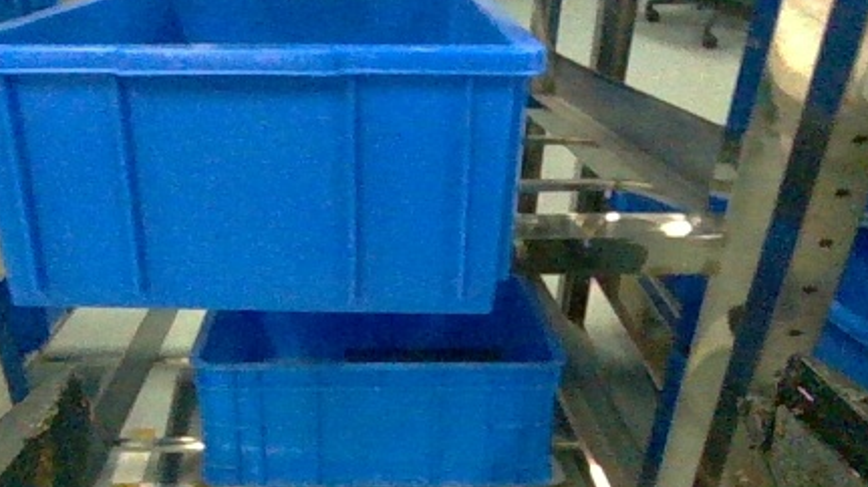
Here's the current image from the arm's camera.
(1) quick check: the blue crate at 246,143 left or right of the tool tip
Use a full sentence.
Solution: The lateral correction needed for the blue crate at 246,143 is to the left.
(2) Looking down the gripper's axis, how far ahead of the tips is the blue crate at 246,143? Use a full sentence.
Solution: The forward offset of the blue crate at 246,143 from the gripper's fingertips along the tool axis is 35.3 cm.
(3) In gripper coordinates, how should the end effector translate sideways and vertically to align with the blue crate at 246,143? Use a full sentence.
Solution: To center the blue crate at 246,143 on the tool axis, the gripper moves 7.5 cm left and 13.6 cm down.
